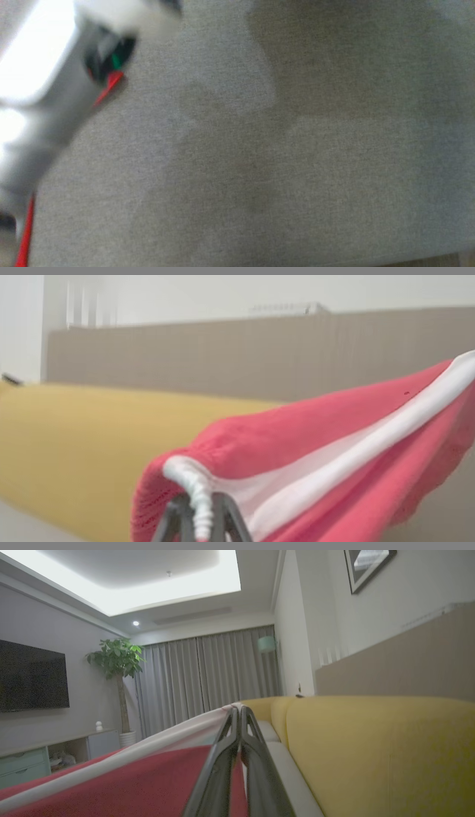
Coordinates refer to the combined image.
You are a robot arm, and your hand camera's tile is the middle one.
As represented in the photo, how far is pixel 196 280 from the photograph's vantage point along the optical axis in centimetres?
156.8

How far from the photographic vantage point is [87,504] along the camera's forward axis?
0.950 metres

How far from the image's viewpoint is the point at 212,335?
1173mm

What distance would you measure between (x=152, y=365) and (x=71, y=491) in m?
0.477

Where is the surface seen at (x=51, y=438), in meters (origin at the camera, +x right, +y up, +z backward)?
(-0.480, -0.073, -1.072)

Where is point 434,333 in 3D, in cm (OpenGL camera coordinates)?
(36.0, 13.4, -84.4)

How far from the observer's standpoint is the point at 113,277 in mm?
1834

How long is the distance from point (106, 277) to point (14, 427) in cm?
90.3

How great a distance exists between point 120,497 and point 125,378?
0.589 metres

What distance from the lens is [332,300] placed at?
50.18 inches

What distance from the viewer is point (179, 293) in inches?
63.40

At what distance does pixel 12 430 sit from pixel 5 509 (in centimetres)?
28.0

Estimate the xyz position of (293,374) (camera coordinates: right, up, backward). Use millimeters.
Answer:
(125, 76, -1016)

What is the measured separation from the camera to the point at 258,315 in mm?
1395

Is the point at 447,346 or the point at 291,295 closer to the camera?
the point at 447,346

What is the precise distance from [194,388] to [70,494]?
1.438 feet

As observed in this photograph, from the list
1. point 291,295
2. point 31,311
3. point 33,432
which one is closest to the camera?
point 33,432

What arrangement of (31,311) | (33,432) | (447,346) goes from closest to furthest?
1. (447,346)
2. (33,432)
3. (31,311)

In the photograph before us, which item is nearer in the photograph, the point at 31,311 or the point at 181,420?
the point at 181,420

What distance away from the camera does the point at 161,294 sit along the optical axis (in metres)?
1.665

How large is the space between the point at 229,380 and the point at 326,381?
27.3 cm

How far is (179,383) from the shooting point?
4.047ft

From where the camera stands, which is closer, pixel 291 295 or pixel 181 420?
pixel 181 420
